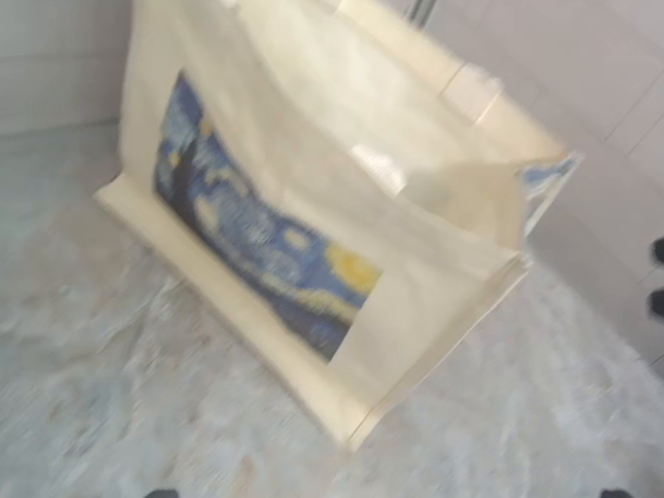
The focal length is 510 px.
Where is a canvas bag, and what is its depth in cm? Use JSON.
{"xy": [342, 180], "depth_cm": 30.7}
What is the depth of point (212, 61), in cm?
36.0
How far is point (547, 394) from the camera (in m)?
0.599
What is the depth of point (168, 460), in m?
0.388
